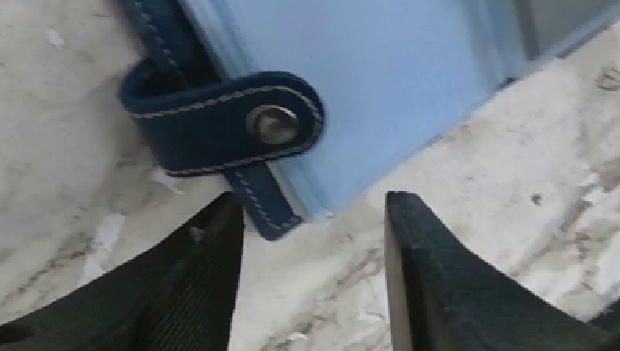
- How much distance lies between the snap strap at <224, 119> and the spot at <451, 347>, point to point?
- 7.7 centimeters
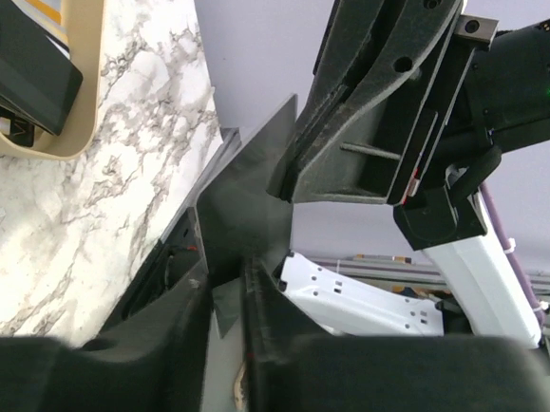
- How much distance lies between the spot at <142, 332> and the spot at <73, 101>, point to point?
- 28.1 centimeters
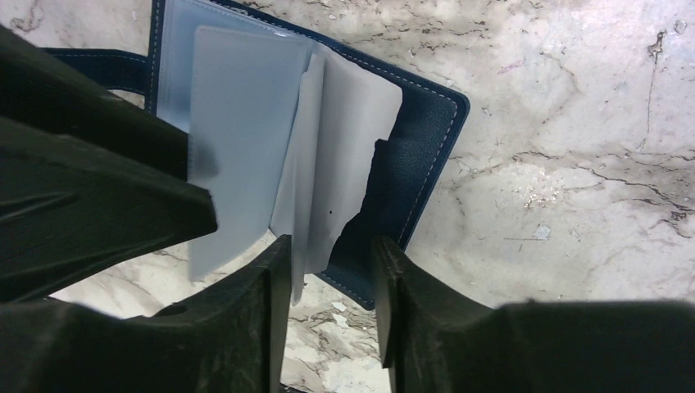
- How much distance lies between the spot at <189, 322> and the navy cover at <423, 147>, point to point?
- 11.5 centimeters
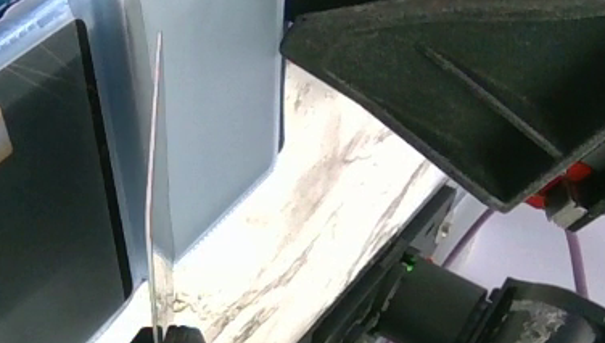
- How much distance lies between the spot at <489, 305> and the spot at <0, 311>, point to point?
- 39.5 centimeters
